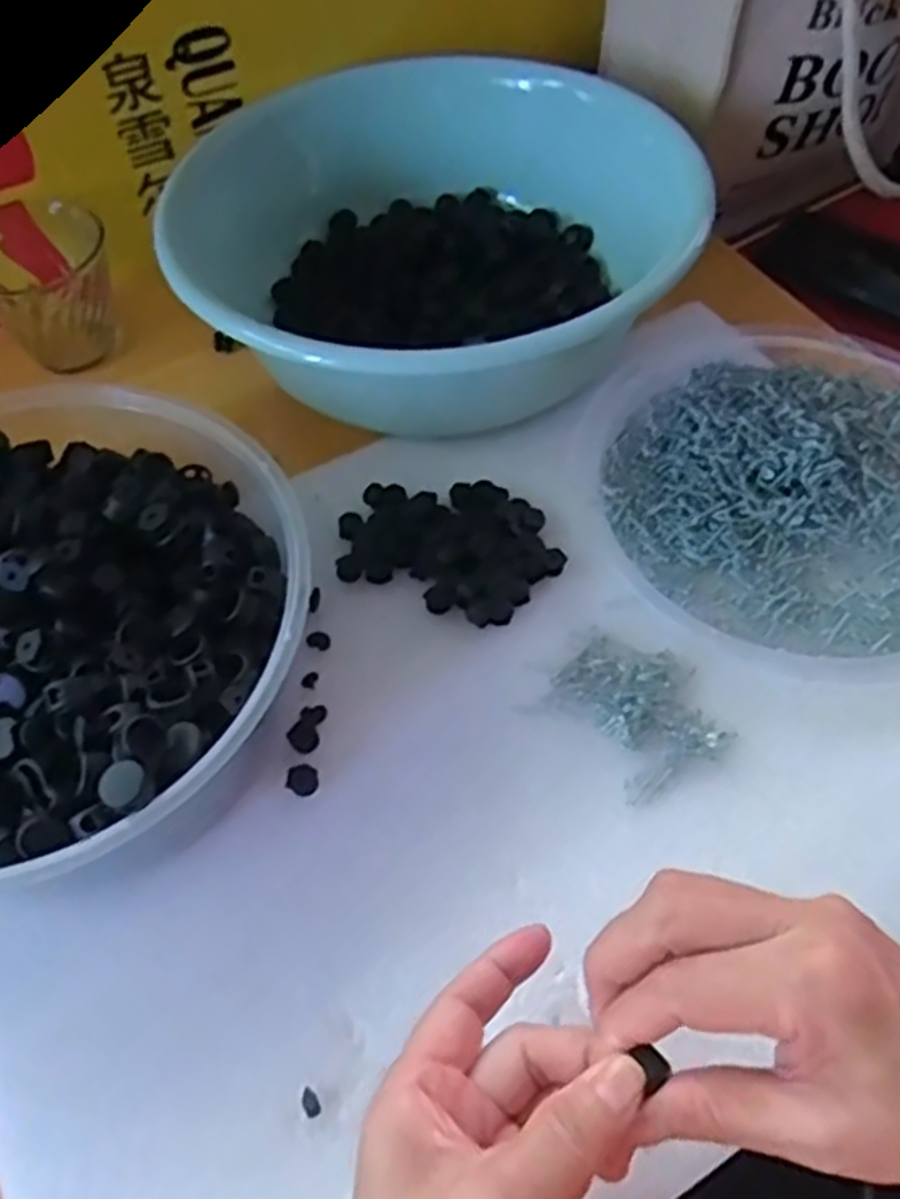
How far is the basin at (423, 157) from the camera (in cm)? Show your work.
Opposite edges: (153, 231), (711, 231)
Real size ≈ 34.9 cm
Size in the image = 711 − 153 = 558 px
Focal length ≈ 900 px
Distance from the camera = focal length × real size ÷ size in the image = 900 × 34.9 ÷ 558 = 56.3 cm
